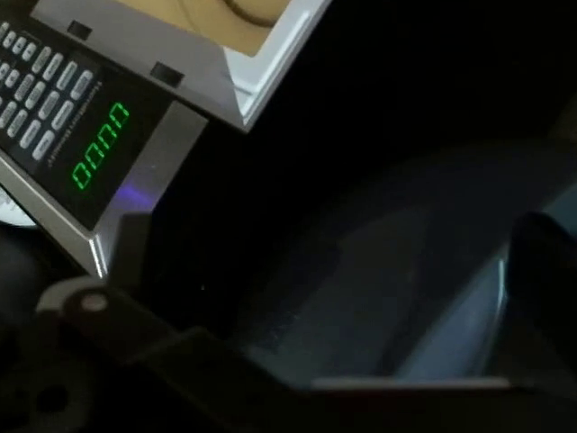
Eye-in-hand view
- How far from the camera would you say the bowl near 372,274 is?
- 29.3 cm
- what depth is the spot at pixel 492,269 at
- 26.6 cm
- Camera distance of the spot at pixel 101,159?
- 30.6 cm
